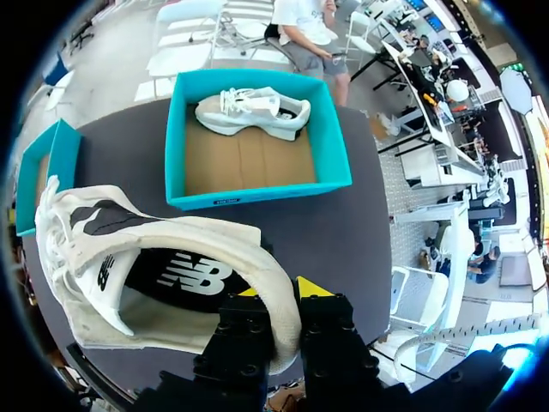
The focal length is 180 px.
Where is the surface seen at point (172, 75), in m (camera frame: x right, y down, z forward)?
(-0.677, -0.808, 0.678)

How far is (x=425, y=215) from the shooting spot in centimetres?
124.3

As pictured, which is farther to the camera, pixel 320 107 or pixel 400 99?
pixel 400 99

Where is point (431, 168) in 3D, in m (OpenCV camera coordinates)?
(1.610, -0.471, 1.488)

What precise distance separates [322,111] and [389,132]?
62.31 inches

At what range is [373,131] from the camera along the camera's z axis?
5.574ft

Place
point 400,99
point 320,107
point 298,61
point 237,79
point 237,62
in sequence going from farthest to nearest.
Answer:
point 400,99
point 237,62
point 298,61
point 320,107
point 237,79

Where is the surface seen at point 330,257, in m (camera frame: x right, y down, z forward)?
(0.129, 0.138, 0.511)

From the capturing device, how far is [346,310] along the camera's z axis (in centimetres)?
7.7

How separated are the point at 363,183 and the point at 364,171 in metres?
0.05

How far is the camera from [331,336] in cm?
6.3

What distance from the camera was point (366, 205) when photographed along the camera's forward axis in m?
0.58

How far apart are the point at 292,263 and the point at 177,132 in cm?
42.2

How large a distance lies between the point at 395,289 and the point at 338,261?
3.275 ft

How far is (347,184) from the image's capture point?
379 millimetres

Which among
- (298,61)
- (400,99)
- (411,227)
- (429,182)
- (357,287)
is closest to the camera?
(357,287)

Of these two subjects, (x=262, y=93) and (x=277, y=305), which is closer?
(x=277, y=305)

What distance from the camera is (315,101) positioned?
442 mm

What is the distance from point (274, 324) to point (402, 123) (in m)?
2.52

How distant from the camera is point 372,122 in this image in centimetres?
163.1

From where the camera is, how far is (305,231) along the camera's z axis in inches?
19.18

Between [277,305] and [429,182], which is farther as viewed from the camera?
[429,182]

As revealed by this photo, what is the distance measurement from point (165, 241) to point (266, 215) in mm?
378
